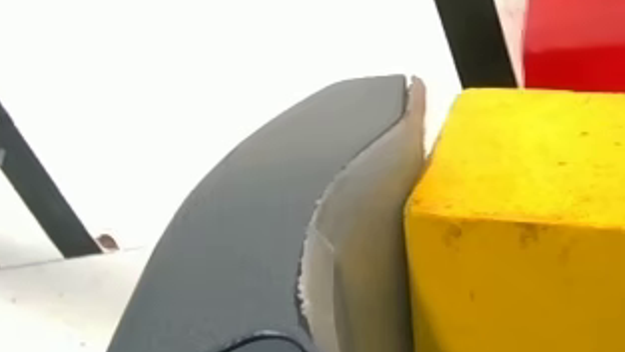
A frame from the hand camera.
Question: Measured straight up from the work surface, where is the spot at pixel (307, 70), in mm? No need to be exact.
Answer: ~0 mm

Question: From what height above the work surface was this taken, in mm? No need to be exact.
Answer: ~223 mm

